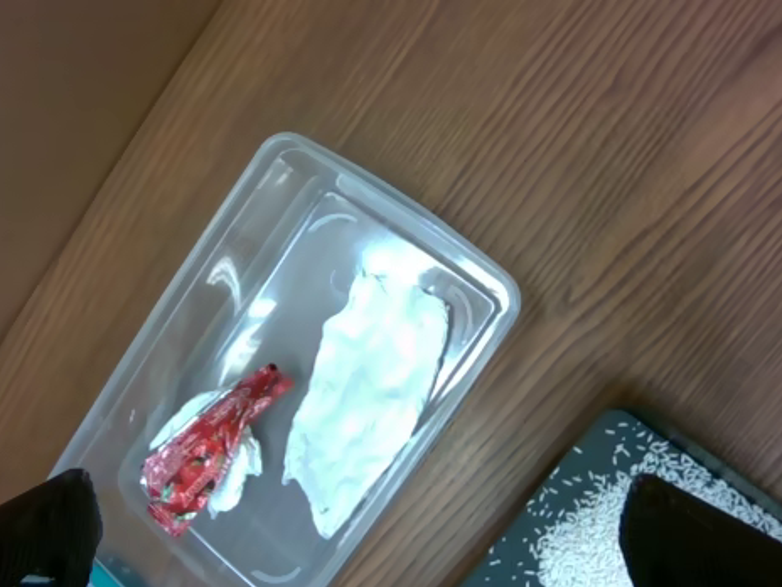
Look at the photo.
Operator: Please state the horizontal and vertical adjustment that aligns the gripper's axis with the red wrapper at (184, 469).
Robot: Left: 5.1 inches; down: 8.2 inches.
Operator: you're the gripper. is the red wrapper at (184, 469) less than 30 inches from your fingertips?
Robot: Yes.
